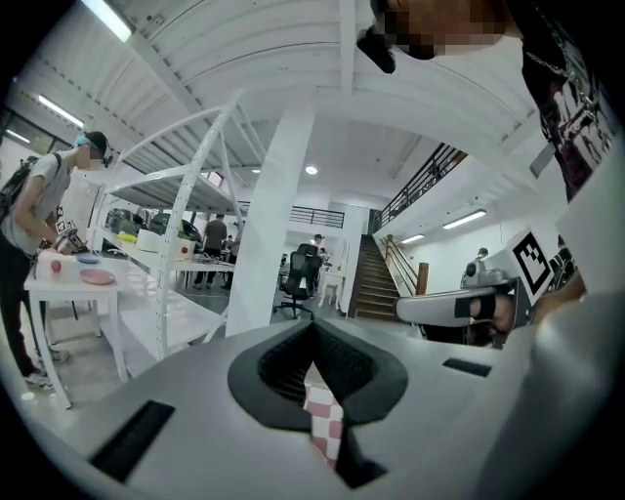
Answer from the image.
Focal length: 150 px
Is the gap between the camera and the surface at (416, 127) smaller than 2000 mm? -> Yes.
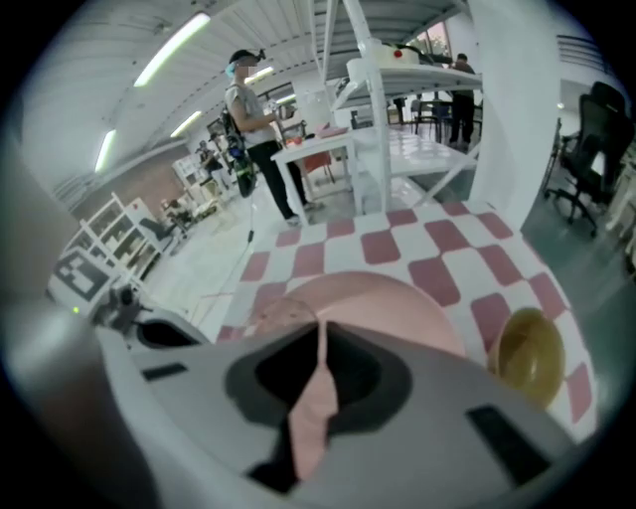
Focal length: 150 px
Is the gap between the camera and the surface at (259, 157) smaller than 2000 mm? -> Yes.
